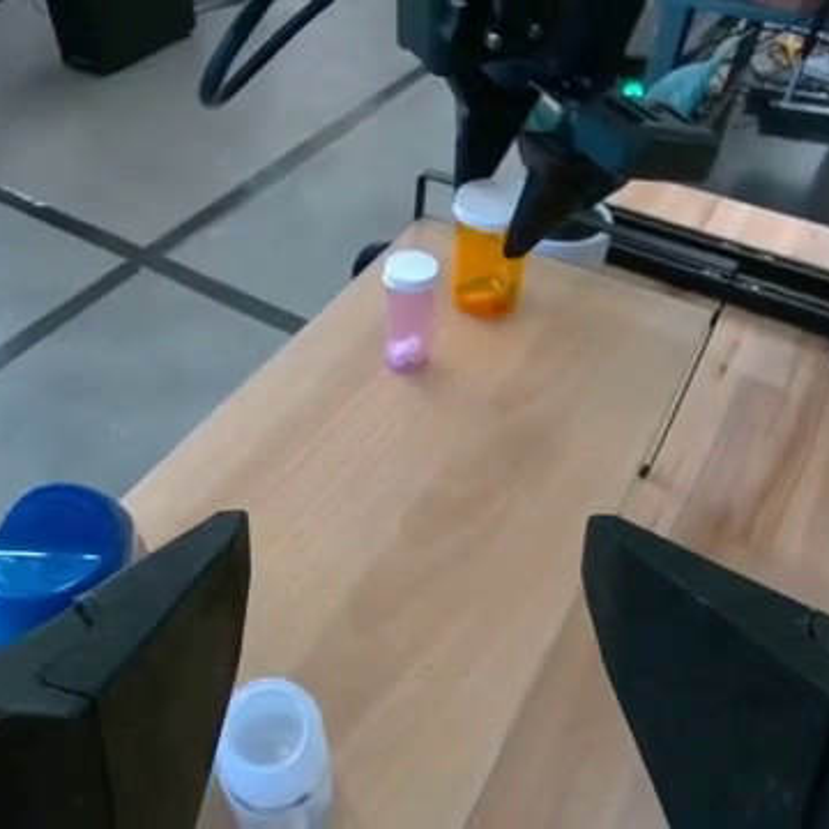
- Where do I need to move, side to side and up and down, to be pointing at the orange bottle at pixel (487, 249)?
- 5.6cm to the right, 0.4cm up
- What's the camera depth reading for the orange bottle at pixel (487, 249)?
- 40.9cm
